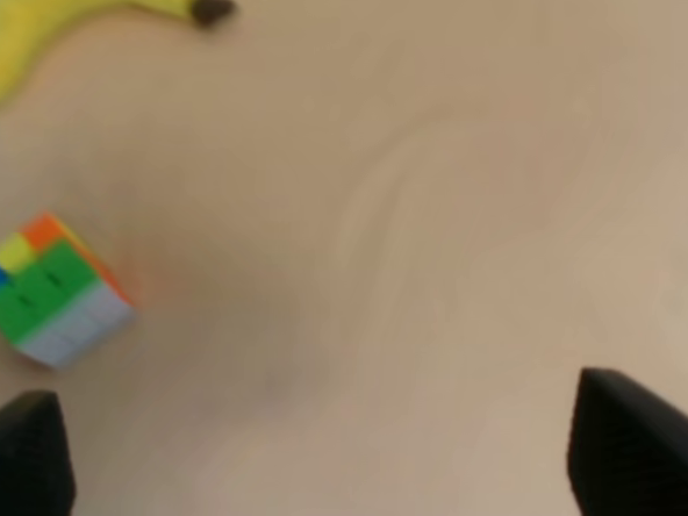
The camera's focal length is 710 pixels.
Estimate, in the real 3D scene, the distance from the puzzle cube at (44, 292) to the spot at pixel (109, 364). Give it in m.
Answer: Straight line: 0.060 m.
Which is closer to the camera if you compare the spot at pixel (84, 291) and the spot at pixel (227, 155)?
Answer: The spot at pixel (84, 291) sits closer.
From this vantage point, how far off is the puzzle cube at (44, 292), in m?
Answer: It's roughly 0.375 m from the lens.
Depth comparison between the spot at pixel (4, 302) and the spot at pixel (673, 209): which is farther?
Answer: The spot at pixel (673, 209), I'd say.
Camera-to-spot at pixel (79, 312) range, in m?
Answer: Somewhere near 0.385 m.
